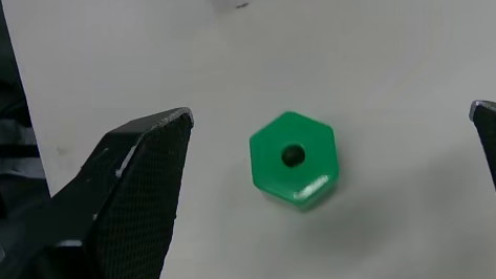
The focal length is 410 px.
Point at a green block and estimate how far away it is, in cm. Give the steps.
Pixel: (295, 158)
Endpoints: (251, 139), (337, 177)
Apparent span = √((337 - 251)² + (177 - 139)²) = 94 px
Physical span ≈ 3.4 cm
Depth = focal length · physical span / apparent span = 410 · 3.4 / 94 = 14.8 cm
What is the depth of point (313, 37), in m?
0.190
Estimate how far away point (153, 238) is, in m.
0.076
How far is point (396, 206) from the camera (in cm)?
14.3
